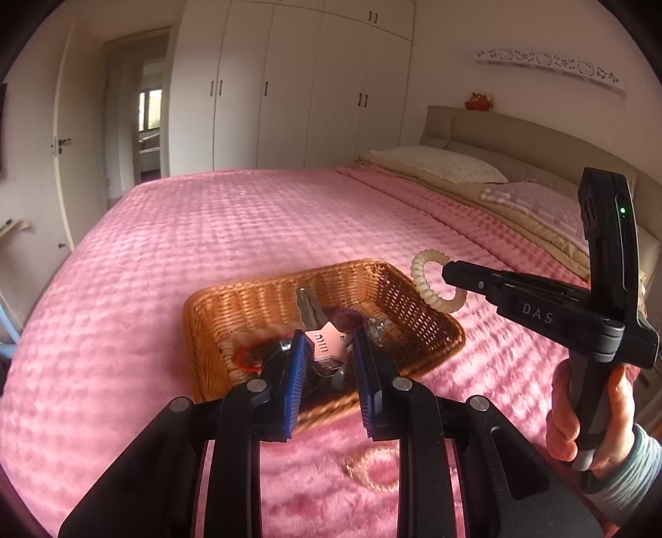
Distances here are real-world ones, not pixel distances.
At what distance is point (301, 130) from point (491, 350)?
2.04 metres

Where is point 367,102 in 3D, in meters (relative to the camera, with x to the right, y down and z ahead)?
(0.326, -1.530, 1.893)

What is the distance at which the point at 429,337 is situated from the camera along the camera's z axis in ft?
0.99

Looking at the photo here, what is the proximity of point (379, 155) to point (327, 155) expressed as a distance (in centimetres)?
77.7

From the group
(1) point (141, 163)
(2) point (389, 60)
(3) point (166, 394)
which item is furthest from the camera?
(1) point (141, 163)

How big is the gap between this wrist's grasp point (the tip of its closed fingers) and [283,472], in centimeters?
14.9

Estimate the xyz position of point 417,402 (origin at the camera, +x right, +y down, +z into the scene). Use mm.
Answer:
(26, 39, 68)

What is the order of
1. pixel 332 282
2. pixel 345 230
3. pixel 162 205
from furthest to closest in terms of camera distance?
pixel 162 205
pixel 345 230
pixel 332 282

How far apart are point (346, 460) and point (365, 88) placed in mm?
2443

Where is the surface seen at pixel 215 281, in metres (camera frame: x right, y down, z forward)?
(-0.185, 0.012, 0.382)

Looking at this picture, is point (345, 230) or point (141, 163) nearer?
point (345, 230)

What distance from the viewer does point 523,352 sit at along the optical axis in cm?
31.5

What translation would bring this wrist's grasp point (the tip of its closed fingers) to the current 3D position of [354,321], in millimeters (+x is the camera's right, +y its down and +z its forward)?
(30, 24, 184)

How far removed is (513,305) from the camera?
4.41 inches

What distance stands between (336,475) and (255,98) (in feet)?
6.90

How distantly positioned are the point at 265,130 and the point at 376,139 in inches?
41.17

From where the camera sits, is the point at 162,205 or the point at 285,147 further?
the point at 285,147

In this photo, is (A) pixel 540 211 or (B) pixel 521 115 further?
(B) pixel 521 115

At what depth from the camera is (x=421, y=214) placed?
853 millimetres

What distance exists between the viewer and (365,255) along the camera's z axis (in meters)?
0.52

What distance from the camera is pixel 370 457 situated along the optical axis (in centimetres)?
18.9

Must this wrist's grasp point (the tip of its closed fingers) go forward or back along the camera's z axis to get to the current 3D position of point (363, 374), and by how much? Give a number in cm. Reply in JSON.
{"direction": "back", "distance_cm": 4.3}

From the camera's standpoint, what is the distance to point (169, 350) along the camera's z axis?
254 mm

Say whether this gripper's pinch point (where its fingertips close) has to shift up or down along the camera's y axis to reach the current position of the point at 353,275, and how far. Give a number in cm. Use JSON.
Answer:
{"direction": "up", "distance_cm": 3.2}

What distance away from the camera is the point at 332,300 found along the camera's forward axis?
1.172ft

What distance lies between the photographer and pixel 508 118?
1.07m

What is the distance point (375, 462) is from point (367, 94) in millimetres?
2442
